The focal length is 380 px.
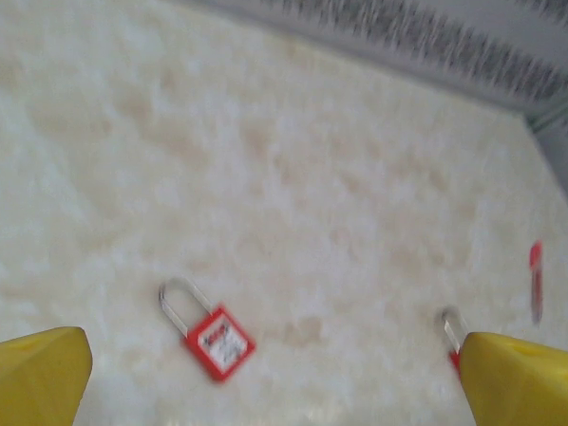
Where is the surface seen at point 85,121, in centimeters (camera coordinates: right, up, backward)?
(-18.4, 8.4, -33.7)

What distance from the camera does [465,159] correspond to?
604 mm

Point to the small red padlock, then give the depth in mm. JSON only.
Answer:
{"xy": [219, 342], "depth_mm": 279}

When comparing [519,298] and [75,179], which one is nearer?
[75,179]

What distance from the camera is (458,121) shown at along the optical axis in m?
0.653

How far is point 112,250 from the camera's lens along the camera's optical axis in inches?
11.62

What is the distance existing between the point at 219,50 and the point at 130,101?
15.3cm

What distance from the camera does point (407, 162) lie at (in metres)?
0.529

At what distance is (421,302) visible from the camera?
0.416 m

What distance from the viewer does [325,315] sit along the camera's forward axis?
0.354m

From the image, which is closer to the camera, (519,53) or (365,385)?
(365,385)

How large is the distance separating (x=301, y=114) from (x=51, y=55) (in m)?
0.280

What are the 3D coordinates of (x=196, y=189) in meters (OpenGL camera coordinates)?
(-0.084, 0.023, -0.357)

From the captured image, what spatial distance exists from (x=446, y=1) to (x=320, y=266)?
1.469ft

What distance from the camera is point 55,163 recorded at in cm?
30.7

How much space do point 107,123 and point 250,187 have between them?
149 mm

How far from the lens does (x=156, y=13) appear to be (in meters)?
0.447

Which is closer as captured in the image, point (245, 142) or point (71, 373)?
point (71, 373)
